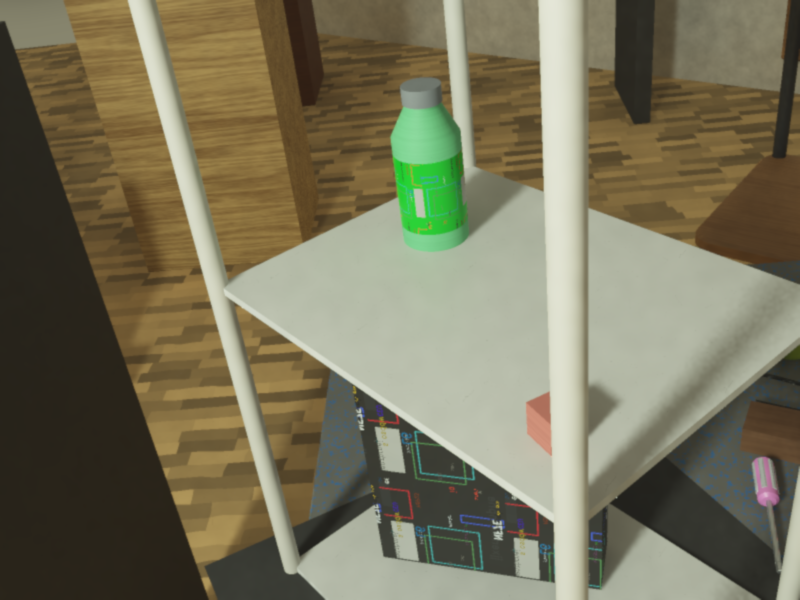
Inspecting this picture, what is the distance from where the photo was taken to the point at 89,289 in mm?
1249

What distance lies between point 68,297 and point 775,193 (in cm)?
134.0

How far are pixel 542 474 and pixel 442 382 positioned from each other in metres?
0.101

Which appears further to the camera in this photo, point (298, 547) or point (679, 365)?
point (298, 547)

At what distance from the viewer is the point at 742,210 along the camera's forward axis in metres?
1.733

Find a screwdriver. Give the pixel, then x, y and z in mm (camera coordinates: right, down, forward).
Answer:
(768, 498), at (352, 190, 854)

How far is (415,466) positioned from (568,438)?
0.382 meters

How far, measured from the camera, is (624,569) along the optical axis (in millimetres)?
814

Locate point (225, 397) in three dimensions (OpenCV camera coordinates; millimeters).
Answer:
(-426, 238, 2179)

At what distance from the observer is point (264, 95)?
7.959 feet

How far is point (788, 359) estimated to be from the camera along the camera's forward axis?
3.395 ft

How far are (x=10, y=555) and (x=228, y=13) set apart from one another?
1668 mm

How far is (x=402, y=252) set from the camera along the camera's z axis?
702mm

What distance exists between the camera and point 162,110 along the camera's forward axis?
60.8 cm

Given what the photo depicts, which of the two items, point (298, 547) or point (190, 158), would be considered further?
point (298, 547)

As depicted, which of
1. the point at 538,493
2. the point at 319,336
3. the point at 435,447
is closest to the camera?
the point at 538,493

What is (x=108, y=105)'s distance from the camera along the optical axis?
245.2 centimetres

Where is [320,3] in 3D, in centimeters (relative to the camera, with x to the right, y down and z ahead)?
(-40.9, -152.4, 459.3)
